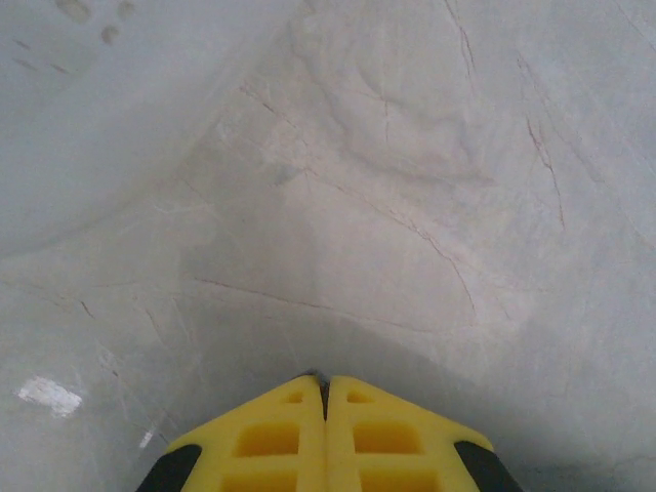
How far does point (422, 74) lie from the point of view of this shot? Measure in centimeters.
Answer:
15.5 cm.
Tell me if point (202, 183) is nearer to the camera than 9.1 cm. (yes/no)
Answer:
No.
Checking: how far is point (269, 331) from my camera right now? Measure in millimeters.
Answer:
159 mm.
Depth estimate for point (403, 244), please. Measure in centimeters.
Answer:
16.3 cm.
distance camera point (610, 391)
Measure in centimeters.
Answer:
19.3 cm.
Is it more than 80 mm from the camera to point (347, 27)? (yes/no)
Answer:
Yes.
